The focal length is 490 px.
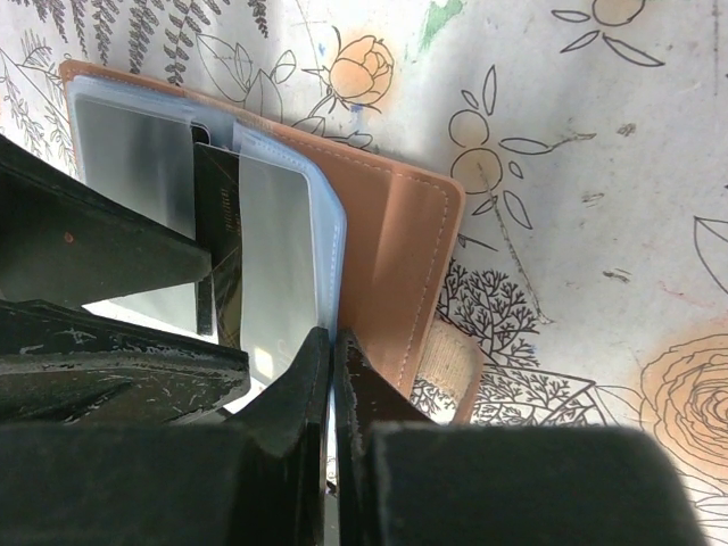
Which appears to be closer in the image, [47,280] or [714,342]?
[714,342]

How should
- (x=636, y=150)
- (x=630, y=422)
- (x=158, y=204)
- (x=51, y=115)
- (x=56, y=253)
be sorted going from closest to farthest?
(x=636, y=150) < (x=630, y=422) < (x=56, y=253) < (x=158, y=204) < (x=51, y=115)

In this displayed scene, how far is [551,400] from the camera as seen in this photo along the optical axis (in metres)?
0.132

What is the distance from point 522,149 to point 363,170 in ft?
0.135

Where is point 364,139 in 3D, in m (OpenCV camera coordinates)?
(0.000, -0.036, 0.132)

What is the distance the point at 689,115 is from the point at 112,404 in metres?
0.139

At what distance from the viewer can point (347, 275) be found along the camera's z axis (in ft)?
0.477

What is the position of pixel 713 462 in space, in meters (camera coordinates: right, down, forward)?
(0.080, 0.043, 0.116)

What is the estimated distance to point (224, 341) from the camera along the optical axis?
0.598 feet

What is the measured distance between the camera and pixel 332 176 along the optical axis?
13.7cm

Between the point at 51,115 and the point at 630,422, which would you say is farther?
the point at 51,115

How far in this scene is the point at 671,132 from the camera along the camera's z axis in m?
0.097

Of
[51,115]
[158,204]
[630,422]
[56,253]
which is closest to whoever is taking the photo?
[630,422]

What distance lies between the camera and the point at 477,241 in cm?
12.6

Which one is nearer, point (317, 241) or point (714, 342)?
point (714, 342)

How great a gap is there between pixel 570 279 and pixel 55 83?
0.212 meters

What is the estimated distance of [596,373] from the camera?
123 mm

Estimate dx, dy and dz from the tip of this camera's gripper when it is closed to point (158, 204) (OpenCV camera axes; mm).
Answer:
(-65, -45, 25)

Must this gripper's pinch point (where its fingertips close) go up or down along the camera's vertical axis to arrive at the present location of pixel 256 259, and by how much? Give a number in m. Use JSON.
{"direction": "up", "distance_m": 0.024}

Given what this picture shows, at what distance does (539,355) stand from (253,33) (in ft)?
0.387

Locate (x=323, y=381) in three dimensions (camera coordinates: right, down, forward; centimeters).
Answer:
(-0.8, 2.2, 10.1)

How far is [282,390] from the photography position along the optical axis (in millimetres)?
94

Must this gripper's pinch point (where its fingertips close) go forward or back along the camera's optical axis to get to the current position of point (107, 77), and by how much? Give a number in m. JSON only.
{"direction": "forward", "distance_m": 0.026}

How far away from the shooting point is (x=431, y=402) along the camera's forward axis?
0.496 feet

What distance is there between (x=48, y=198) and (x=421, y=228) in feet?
0.339

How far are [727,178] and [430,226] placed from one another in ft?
0.201

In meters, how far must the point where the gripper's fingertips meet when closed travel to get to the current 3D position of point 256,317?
0.034
